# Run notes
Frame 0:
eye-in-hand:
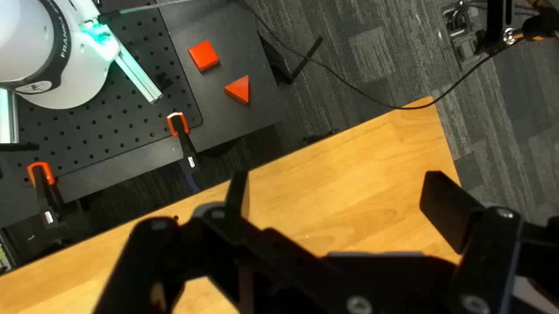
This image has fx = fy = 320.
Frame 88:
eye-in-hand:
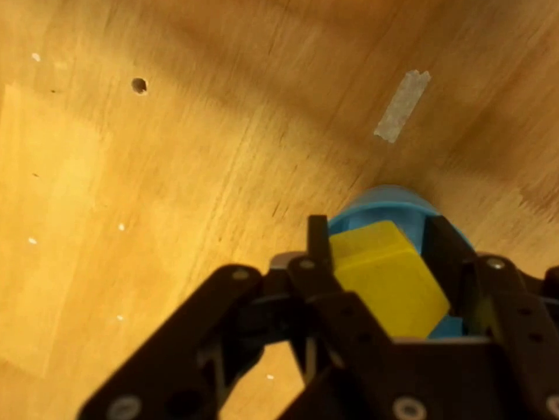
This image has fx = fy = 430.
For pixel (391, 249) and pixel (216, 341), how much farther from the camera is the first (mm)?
49 mm

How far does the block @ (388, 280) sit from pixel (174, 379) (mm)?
83 mm

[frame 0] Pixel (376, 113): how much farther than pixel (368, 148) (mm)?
810 mm

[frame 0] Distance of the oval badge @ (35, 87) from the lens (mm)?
417 mm

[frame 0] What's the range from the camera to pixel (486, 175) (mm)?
1561 mm

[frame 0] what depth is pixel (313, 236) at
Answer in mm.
632 mm

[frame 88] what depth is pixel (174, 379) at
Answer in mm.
83 mm

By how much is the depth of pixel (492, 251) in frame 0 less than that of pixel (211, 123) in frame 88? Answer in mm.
176 mm

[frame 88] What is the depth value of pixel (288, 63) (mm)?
238 mm

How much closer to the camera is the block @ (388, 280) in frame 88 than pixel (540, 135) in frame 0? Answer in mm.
1467 mm

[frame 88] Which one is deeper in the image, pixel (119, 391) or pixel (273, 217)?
pixel (273, 217)

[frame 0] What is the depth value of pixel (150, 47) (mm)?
548 mm

